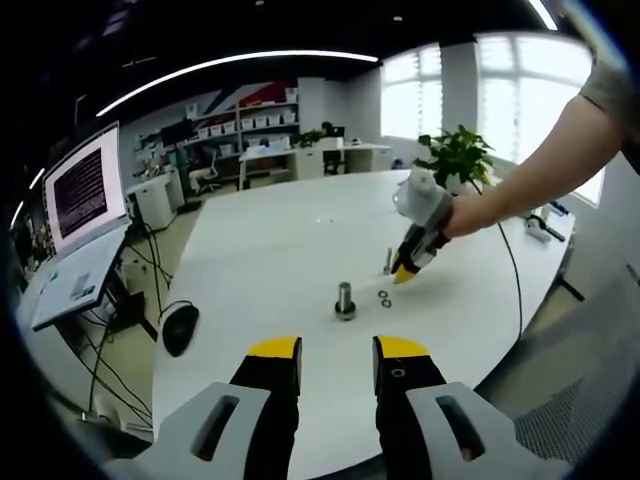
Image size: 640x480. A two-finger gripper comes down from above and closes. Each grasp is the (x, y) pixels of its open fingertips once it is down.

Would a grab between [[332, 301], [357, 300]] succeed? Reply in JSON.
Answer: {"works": true}

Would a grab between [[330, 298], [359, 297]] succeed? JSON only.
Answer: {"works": true}

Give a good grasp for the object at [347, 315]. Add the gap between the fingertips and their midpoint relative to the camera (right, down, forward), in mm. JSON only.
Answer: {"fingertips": [[332, 296], [358, 304]], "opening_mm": 46, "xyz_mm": [18, 91, 332]}

